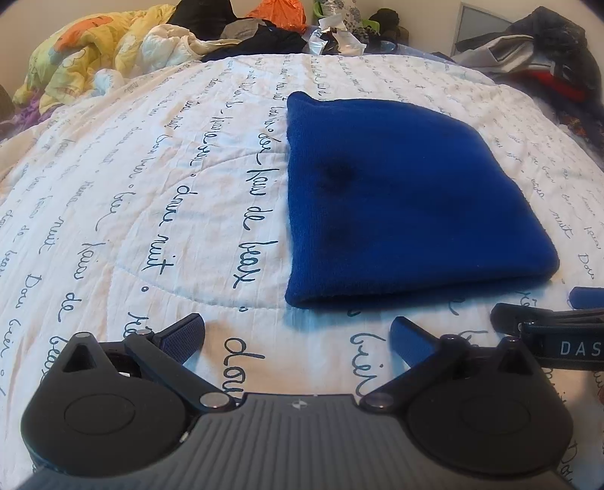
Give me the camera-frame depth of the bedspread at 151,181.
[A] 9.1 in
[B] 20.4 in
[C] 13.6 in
A
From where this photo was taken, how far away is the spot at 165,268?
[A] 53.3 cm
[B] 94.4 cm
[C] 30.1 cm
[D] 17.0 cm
D
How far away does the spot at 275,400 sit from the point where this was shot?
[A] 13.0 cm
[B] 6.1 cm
B
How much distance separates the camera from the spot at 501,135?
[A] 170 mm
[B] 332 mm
B
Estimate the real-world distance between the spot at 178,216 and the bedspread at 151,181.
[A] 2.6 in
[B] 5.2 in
A
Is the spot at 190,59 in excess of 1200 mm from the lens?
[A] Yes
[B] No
B
